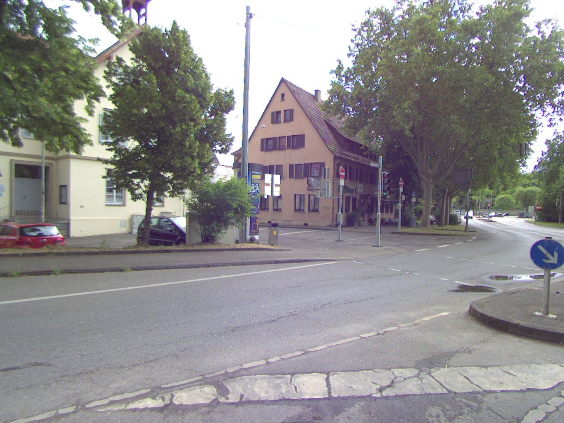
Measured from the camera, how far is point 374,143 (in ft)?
114

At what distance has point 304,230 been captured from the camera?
25012mm

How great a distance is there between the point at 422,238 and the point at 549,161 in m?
79.1

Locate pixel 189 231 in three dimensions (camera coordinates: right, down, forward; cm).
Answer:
(-358, 75, 1365)

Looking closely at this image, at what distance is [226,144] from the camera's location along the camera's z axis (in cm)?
1173

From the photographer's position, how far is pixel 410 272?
884 centimetres

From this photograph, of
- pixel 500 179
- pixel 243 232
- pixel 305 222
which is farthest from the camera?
pixel 500 179

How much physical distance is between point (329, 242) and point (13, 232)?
12.6 metres

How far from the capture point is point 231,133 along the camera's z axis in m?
11.8

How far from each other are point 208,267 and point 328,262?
3424mm

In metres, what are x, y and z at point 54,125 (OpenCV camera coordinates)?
(-8.28, -3.02, 13.02)

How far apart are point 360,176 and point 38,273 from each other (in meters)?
33.8

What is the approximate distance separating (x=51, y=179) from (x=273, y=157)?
19.7 meters

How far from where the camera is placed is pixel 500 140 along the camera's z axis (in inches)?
1253

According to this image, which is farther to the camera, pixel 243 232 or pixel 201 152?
pixel 243 232

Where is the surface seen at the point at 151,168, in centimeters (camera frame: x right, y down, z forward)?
(-376, -118, 1017)

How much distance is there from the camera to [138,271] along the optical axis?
26.2ft

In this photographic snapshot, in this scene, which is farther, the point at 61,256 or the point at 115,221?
the point at 115,221

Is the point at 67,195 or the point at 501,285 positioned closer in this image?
the point at 501,285

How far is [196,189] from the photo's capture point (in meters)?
12.3

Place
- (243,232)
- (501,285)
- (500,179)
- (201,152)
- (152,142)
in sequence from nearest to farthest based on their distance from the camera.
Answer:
(501,285)
(201,152)
(152,142)
(243,232)
(500,179)

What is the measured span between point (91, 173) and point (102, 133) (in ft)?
34.0

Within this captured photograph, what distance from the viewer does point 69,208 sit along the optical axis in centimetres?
2089
